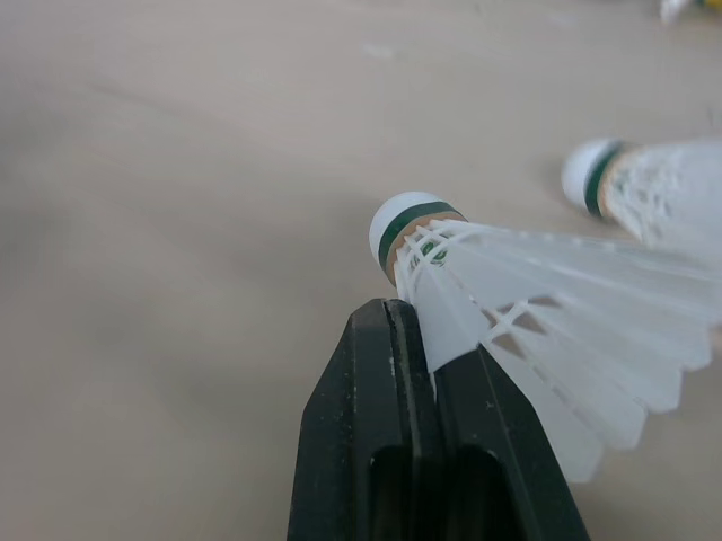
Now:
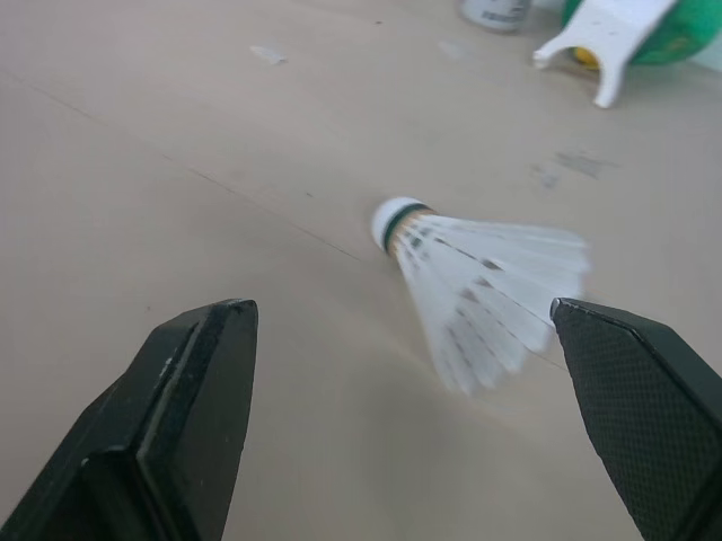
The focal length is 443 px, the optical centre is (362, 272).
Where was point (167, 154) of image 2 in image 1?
[336, 148]
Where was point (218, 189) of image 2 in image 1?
[396, 172]
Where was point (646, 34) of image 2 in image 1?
out of view
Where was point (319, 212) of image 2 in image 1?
[506, 181]
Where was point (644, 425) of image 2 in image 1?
on the gripper
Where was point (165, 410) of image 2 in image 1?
on the gripper
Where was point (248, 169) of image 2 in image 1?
[418, 152]
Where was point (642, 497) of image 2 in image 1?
on the gripper
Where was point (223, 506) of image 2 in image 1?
on the gripper
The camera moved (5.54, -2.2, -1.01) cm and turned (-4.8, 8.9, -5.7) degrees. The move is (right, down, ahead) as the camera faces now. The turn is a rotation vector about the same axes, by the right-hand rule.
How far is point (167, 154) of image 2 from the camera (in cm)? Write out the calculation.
In image 1: (336, 148)
Lens distortion: small
With the camera's turn undone = (336, 148) rotated by (4.8, -8.9, 5.7) degrees = (279, 98)
Parallax in x = 279 - 167 = 112 px
Pixels from centre = 279 - 362 = -83 px
Depth = (focal length * move right - pixels from centre * move ahead) / parallax = (443 * 5.54 - (-83) * (-1.01)) / 112 = (2454.22 - 83.83) / 112 = 2370.39 / 112 = 21.2 cm
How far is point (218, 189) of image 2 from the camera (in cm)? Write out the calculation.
In image 1: (396, 172)
Lens distortion: small
With the camera's turn undone = (396, 172) rotated by (4.8, -8.9, 5.7) degrees = (339, 133)
Parallax in x = 339 - 218 = 121 px
Pixels from centre = 339 - 362 = -23 px
Depth = (focal length * move right - pixels from centre * move ahead) / parallax = (443 * 5.54 - (-23) * (-1.01)) / 121 = (2454.22 - 23.23) / 121 = 2430.99 / 121 = 20.1 cm
